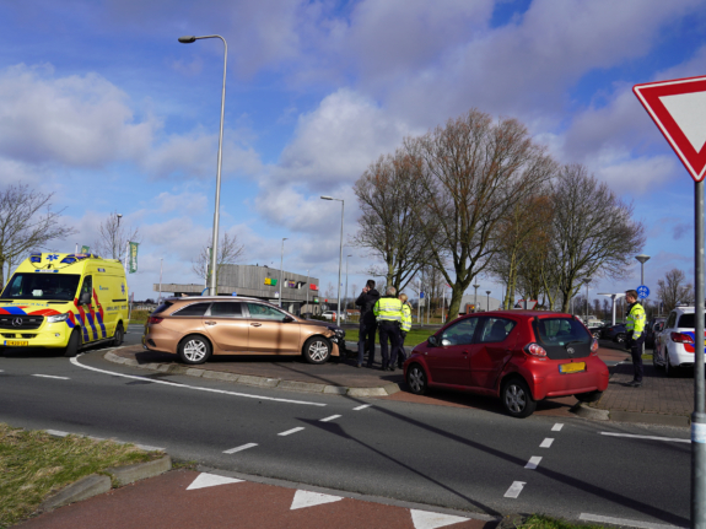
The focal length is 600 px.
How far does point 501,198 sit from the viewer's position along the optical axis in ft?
96.1

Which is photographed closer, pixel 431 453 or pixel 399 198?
pixel 431 453

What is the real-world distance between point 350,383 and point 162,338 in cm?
494

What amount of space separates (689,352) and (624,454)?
787 cm

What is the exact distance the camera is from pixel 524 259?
36.1 metres

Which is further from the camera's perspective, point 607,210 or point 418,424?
point 607,210

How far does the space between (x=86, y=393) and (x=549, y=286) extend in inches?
1575

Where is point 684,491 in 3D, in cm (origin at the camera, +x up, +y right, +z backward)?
(-194, 283, -497)

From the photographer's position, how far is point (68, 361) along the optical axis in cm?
1471

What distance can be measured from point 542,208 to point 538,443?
25.0 meters

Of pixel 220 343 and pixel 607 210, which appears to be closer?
pixel 220 343

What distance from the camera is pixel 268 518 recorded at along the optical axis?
4.26 meters

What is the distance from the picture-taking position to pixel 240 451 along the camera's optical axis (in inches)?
246

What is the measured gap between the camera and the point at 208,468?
5572mm

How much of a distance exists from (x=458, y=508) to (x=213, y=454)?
2.69 m

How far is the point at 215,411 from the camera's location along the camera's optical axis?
27.7ft

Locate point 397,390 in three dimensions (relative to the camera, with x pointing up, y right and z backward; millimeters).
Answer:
(-2234, 790, -10552)

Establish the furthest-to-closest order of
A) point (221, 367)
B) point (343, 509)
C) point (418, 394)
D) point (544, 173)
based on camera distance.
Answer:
point (544, 173) → point (221, 367) → point (418, 394) → point (343, 509)

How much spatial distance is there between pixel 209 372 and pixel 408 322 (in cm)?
427

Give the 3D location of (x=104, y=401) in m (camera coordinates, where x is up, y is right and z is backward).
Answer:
(-2.04, -3.67, -9.07)

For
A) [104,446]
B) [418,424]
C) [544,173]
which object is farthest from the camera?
[544,173]

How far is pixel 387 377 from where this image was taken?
11.8 metres

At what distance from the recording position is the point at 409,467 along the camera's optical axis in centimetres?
573
